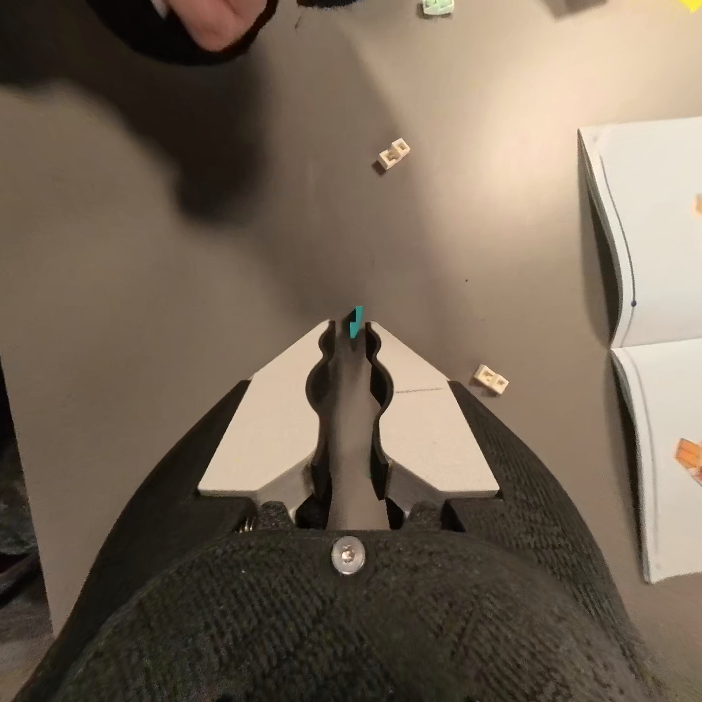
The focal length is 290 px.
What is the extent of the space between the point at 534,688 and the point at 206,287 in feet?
0.56

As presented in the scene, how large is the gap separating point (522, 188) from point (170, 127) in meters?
0.19

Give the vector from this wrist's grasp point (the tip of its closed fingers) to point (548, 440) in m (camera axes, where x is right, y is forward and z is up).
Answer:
(0.107, 0.006, -0.062)

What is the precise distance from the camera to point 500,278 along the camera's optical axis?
0.528ft

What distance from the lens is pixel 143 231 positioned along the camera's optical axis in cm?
15.2

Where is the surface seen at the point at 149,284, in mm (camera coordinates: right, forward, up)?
(-104, 152, 34)

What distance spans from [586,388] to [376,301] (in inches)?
4.89

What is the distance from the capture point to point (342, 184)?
0.518 ft

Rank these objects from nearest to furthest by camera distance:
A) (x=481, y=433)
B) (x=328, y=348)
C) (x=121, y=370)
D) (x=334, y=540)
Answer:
(x=334, y=540) < (x=481, y=433) < (x=328, y=348) < (x=121, y=370)

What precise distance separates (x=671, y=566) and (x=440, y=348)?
0.560 feet

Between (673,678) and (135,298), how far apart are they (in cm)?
34.7

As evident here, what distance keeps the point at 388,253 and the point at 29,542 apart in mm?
357

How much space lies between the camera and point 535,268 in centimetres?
16.2

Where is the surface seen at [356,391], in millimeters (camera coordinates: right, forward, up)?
(3, 155, -21)

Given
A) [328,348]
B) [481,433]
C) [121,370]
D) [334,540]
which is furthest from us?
[121,370]

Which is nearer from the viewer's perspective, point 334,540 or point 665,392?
point 334,540

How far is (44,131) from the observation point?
151 mm

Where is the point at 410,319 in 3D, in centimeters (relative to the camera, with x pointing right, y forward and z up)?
(3.2, 15.8, 1.7)

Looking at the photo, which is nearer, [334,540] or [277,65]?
[334,540]

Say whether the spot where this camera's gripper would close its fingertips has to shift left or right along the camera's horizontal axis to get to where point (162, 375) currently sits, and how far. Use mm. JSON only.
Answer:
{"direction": "left", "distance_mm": 96}

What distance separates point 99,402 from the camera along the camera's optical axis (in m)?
0.15

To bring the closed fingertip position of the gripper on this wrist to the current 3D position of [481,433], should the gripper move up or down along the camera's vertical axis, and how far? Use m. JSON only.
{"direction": "down", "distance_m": 0.035}

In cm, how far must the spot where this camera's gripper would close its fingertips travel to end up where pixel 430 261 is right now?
5.6

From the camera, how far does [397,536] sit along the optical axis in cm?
5.3

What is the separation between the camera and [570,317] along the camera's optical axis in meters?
0.16

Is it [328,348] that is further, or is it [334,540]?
[328,348]

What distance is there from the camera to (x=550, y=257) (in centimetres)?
16.2
